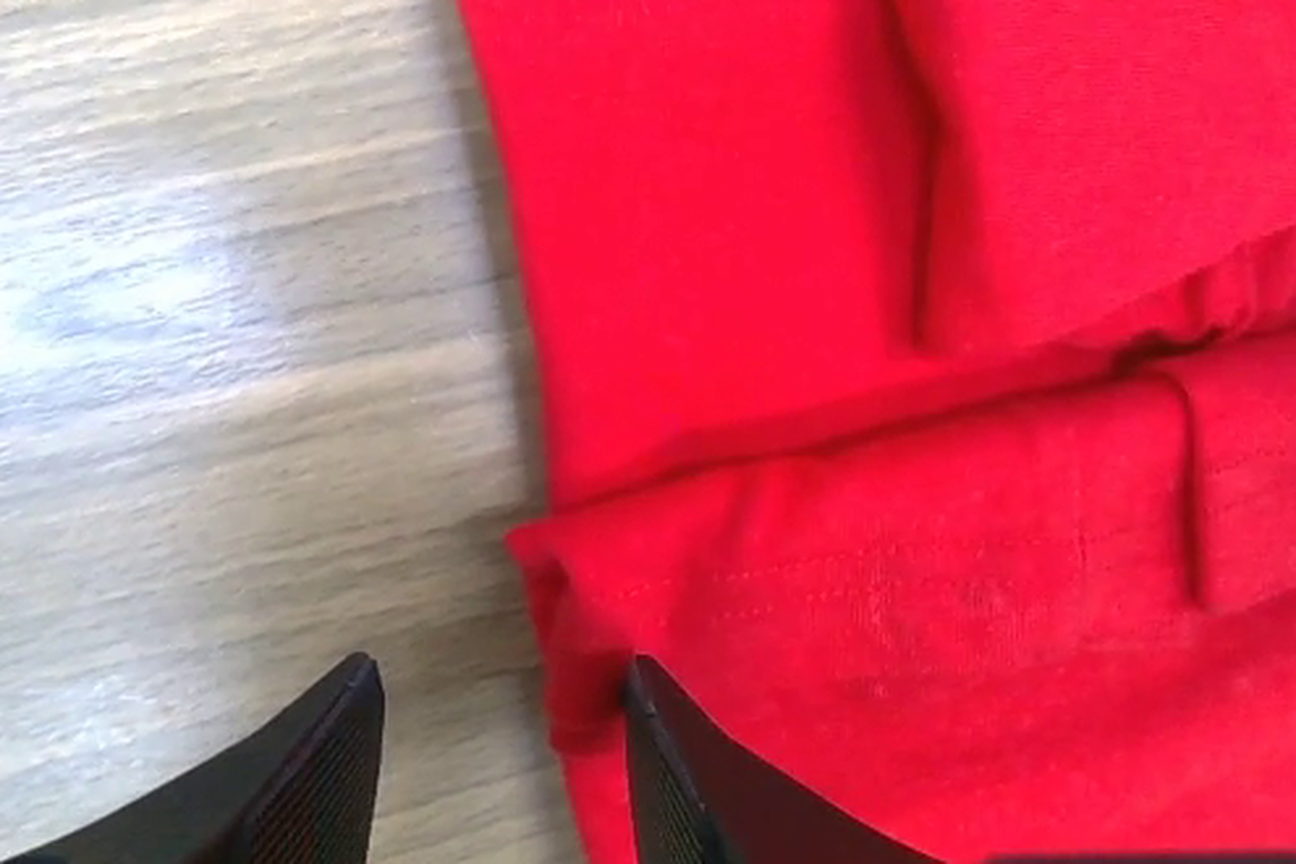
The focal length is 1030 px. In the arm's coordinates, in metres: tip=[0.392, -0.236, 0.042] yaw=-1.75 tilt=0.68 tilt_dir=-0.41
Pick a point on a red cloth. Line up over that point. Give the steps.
Red cloth: at (875, 305)
Where the gripper would land: (477, 635)
Error right in the picture ≈ 0.062 m
Error up in the picture ≈ 0.054 m
Picture right, in the arm's axes = (cos(yaw), sin(yaw)) = (cos(-1.75), sin(-1.75)) = (-0.178, -0.984)
Picture up, in the arm's axes = (-sin(yaw), cos(yaw)) = (0.984, -0.178)
Move = error right × picture right + error up × picture up = 0.062 × (-0.178, -0.984) + 0.054 × (0.984, -0.178) = (0.042, -0.071) m
New position = tip + move = (0.392, -0.236) + (0.042, -0.071) = (0.434, -0.307) m
Length of the move = √(0.042² + (-0.071)²) = 0.082 m
Already lined up (within 0.02 m)? 0.082 ≥ 0.02, so no
